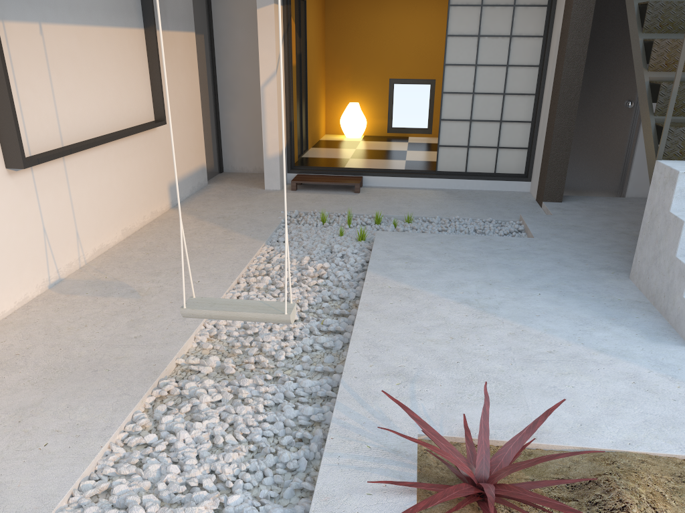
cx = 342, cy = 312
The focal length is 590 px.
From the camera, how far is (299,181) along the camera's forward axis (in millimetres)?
6002

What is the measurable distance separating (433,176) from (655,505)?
481 centimetres

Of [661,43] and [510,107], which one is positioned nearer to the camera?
[661,43]

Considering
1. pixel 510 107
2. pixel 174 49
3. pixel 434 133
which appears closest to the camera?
pixel 174 49

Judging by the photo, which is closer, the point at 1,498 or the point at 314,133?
the point at 1,498

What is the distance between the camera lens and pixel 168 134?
205 inches

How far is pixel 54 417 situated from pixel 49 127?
1.96m

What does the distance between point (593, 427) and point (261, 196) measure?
14.1ft

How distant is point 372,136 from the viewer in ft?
28.6

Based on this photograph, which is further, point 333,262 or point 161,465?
point 333,262

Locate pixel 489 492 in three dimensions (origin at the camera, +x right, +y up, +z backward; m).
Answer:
(0.42, -0.51, -1.68)

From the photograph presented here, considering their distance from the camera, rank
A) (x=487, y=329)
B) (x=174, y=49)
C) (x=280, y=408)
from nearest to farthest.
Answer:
(x=280, y=408) < (x=487, y=329) < (x=174, y=49)

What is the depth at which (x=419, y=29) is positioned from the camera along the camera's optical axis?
26.7 ft

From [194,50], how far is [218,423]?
14.9ft

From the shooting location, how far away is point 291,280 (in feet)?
12.6

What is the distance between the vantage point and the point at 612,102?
215 inches

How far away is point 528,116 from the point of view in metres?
5.92

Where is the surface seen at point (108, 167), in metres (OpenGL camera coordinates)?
(-1.67, 1.04, -4.23)

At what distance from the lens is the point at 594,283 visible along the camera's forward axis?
11.9ft

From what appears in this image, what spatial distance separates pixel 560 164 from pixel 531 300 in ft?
8.26

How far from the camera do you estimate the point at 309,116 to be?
7456mm

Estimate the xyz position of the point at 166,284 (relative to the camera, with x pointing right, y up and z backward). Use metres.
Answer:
(-1.10, 0.18, -3.69)

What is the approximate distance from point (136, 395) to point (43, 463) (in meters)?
0.49
